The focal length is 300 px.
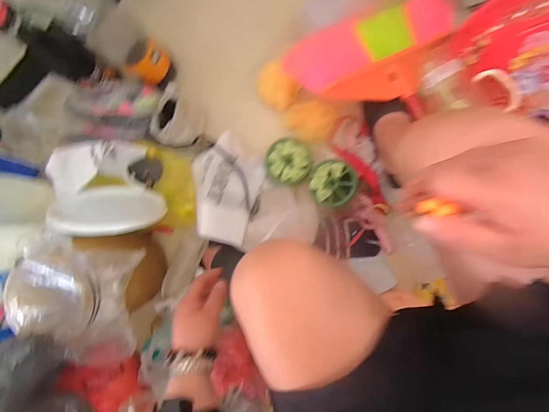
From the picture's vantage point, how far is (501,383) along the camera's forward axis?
32.0 cm

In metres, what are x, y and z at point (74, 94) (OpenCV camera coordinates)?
(-0.457, -0.254, 0.685)

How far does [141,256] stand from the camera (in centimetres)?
57.0

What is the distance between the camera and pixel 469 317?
34.6cm

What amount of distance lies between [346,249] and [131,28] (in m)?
0.666

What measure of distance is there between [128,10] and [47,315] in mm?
606

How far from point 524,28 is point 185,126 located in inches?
25.70

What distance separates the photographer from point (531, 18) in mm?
493

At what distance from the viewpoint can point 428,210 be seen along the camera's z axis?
0.210 metres

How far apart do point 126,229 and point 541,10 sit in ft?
2.720

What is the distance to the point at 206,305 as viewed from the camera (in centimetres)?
43.5

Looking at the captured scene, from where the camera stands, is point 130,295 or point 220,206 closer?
point 130,295

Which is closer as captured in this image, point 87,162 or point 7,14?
point 7,14

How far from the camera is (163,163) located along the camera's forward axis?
673 mm

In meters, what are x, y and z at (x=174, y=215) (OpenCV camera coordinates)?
(-0.233, 0.022, 0.699)

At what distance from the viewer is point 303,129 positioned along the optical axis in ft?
2.357

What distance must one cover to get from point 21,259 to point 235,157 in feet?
1.413

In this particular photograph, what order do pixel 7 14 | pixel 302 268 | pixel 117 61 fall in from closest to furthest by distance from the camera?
pixel 302 268
pixel 7 14
pixel 117 61

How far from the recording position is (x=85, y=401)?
0.517 meters

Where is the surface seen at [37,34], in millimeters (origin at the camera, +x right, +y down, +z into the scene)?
(-468, -339, 593)

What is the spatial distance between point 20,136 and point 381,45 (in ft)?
2.904

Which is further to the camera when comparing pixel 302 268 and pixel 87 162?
pixel 87 162

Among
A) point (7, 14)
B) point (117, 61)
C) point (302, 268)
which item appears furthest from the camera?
point (117, 61)
